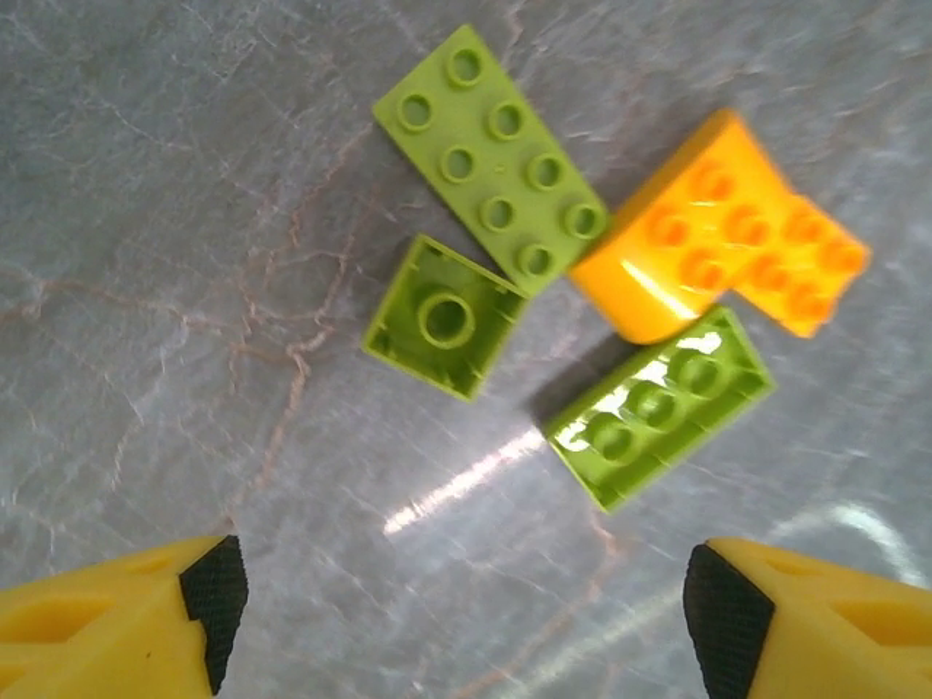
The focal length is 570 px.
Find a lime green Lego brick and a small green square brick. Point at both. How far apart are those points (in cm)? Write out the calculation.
Lime green Lego brick: pixel (457, 117), depth ≈ 14.2 cm
Small green square brick: pixel (447, 313), depth ≈ 14.6 cm
Gap across the image ≈ 4.9 cm
Depth gap = 14.6 - 14.2 = 0.4 cm
Distance = √(gap across the image² + depth gap²) = √(4.9² + 0.4²) = 4.9 cm
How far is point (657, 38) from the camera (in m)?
0.15
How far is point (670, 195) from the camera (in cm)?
14.6
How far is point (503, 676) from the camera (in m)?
0.20
